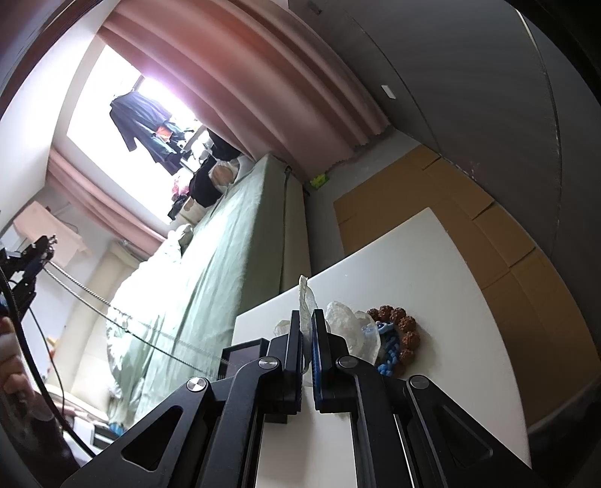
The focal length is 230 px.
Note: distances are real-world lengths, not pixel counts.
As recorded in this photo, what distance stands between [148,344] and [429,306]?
117.6 centimetres

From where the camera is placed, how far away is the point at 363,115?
1296 millimetres

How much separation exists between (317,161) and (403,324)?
1548 mm

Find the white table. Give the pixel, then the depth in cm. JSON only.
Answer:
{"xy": [431, 270], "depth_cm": 24.2}

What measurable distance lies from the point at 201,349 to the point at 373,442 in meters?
0.588

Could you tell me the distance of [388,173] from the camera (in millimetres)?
1165

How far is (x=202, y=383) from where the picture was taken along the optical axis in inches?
2.55

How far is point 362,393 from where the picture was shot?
6.1cm

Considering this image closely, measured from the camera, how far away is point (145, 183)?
186.6 centimetres

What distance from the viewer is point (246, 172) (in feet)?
5.055

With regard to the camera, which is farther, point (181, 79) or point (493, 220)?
point (181, 79)

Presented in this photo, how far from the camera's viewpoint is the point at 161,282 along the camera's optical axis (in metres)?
1.285

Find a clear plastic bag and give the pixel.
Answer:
[306, 300]

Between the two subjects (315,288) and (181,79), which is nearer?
(315,288)

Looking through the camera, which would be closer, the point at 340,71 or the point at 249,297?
the point at 249,297

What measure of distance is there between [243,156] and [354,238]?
3.391 feet

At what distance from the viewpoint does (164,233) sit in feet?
6.530

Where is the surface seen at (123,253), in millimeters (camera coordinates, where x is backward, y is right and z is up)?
(-2012, -2017, 59)

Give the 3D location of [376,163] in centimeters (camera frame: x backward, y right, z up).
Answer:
(-130.7, 45.1, 59.3)
